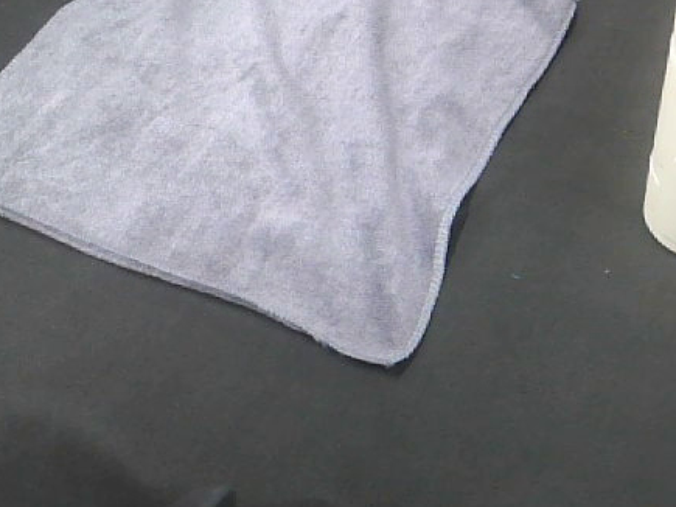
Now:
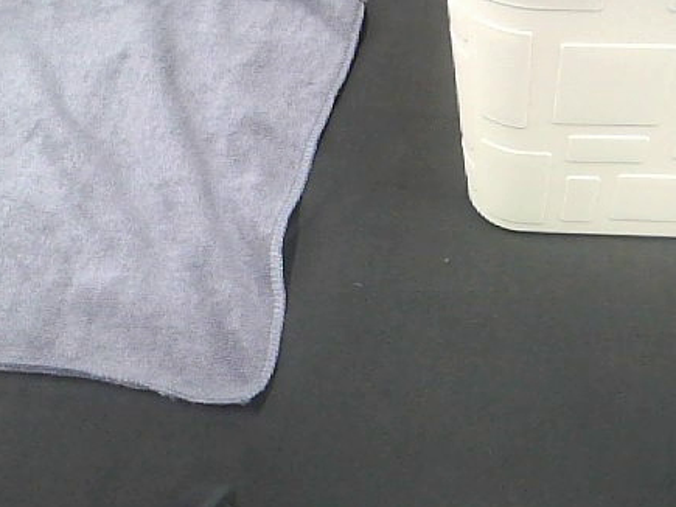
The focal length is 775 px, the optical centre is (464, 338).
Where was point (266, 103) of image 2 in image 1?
[463, 85]
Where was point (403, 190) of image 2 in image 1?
[578, 194]
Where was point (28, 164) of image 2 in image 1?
[238, 102]
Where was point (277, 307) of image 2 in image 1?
[434, 281]
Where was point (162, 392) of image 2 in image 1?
[316, 338]
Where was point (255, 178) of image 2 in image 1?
[439, 154]
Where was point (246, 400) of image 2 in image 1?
[390, 363]
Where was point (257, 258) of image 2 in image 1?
[425, 231]
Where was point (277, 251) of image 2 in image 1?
[445, 228]
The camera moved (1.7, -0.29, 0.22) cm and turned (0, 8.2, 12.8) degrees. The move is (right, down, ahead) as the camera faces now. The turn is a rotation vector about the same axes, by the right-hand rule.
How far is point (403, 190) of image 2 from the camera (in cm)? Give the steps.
Same point in image 1: (578, 194)
Lens distortion: small
Corrected for the turn = (578, 194) rotated by (0, -8.2, -12.8) degrees = (433, 186)
Disparity in x = 433 − 403 = 30 px
Pixels from centre = 433 − 464 = -31 px
Depth = (focal length × move right − pixels from centre × move ahead) / disparity = (775 × 1.7 − (-31) × 0.22) / 30 = (1317.5 − (-6.82)) / 30 = 1324.32 / 30 = 44.1 cm
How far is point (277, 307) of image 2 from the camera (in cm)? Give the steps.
Same point in image 1: (434, 281)
Lens distortion: small
Corrected for the turn = (434, 281) rotated by (0, -8.2, -12.8) degrees = (310, 301)
Disparity in x = 310 − 277 = 33 px
Pixels from centre = 310 − 464 = -154 px
Depth = (focal length × move right − pixels from centre × move ahead) / disparity = (775 × 1.7 − (-154) × 0.22) / 33 = (1317.5 − (-33.88)) / 33 = 1351.38 / 33 = 41.0 cm
